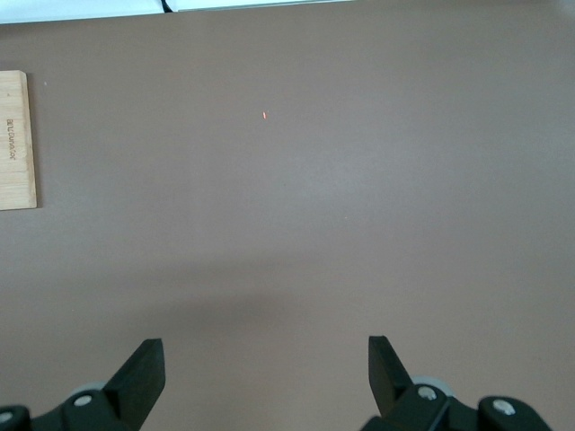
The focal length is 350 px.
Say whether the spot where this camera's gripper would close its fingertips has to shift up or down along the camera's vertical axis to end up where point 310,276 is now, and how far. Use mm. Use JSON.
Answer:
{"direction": "down", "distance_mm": 44}

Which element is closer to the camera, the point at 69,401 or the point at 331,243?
the point at 69,401

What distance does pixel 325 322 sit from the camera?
2.014ft

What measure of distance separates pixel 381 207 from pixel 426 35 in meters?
0.31

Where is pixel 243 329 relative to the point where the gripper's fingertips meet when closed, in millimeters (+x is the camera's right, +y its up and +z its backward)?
(-72, -140, -450)

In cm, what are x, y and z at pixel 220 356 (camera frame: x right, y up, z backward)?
(-12.3, -24.9, -61.5)

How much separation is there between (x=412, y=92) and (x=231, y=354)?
562mm

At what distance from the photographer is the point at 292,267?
24.12 inches

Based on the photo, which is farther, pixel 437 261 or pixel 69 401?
pixel 437 261

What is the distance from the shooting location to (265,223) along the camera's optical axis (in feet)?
2.01

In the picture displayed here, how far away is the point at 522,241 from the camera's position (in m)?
0.61

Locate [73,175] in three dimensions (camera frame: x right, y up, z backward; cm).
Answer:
(-38.3, 7.3, -61.0)

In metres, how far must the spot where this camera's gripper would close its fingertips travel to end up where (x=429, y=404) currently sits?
0.08

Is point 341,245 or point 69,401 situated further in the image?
point 341,245

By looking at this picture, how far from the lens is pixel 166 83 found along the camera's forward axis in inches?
23.95

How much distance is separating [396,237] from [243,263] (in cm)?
27.4

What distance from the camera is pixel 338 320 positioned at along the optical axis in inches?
24.17

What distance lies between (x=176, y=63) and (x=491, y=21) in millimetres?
559

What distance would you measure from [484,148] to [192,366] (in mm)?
646

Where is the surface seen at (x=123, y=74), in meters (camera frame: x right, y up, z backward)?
(-0.293, 0.251, -0.608)

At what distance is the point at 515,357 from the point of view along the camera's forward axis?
61.4 cm

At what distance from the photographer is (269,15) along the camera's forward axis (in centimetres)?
60.7

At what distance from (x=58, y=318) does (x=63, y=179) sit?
24.8 cm

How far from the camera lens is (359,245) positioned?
0.61m

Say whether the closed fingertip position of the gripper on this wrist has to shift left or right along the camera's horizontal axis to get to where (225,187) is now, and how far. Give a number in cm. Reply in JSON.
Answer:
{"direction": "left", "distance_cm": 10.1}
